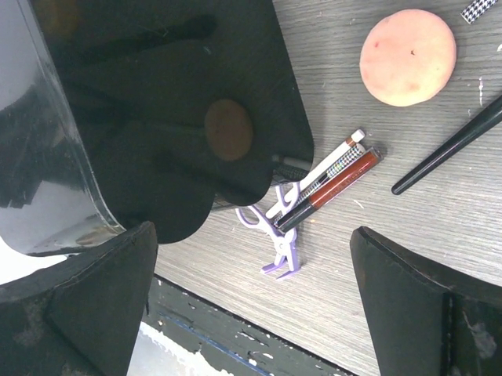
The round peach sponge seen at column 408, row 52 is positioned to the gripper's right.
Projected onto the approach axis, the distance from the fingertips to the round peach sponge seen at column 408, row 52 comes to 0.122 metres.
